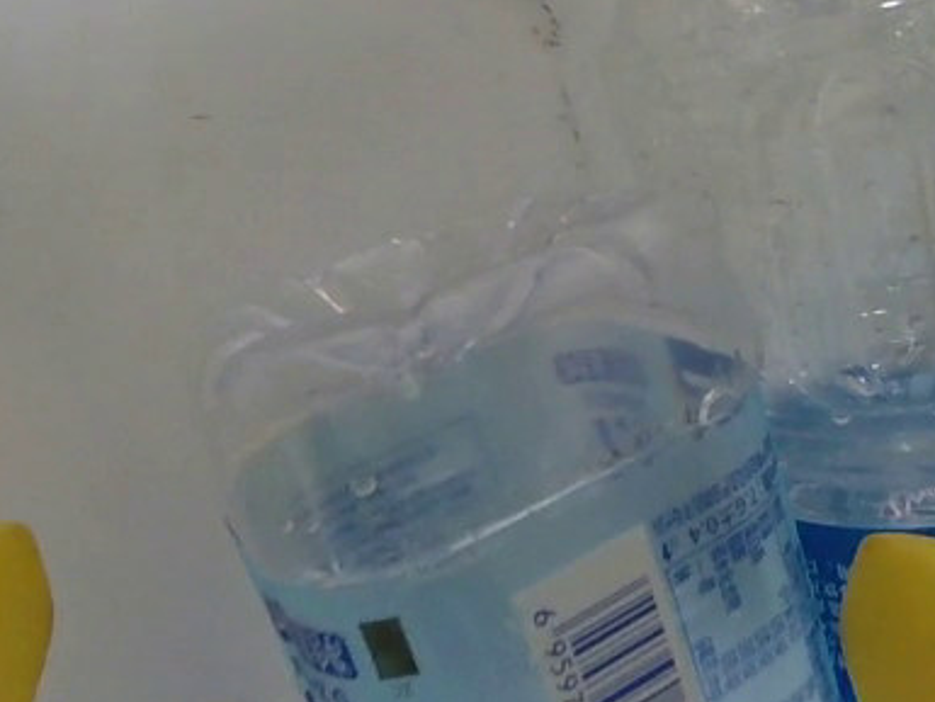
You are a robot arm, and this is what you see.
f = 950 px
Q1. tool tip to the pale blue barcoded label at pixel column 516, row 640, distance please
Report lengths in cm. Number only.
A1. 1.2

